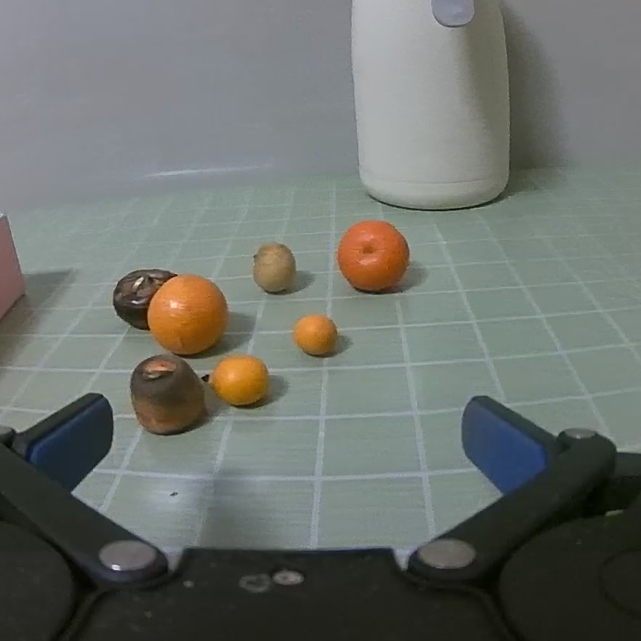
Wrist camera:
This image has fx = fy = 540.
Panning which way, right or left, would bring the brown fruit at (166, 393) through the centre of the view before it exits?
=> left
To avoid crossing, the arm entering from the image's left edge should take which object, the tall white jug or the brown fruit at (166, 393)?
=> the brown fruit
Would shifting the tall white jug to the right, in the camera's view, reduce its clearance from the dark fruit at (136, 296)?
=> no
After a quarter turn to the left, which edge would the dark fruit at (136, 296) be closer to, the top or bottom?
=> bottom
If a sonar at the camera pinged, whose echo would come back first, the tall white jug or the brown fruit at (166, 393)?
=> the brown fruit
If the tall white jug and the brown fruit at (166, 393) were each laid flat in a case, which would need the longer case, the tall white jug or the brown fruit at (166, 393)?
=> the tall white jug
